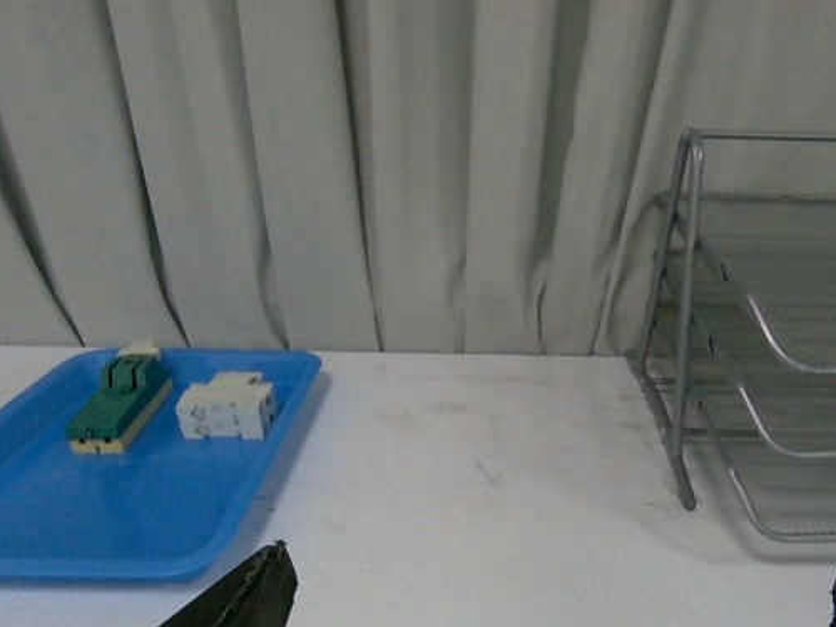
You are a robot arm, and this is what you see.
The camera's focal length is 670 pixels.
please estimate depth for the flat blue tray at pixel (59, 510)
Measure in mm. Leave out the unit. 514
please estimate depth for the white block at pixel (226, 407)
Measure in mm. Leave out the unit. 582
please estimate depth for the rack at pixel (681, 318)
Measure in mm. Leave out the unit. 532
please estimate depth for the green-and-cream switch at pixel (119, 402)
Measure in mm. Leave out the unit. 590
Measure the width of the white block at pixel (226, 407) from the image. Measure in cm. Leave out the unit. 8.5
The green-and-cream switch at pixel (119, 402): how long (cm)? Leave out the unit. 11.9
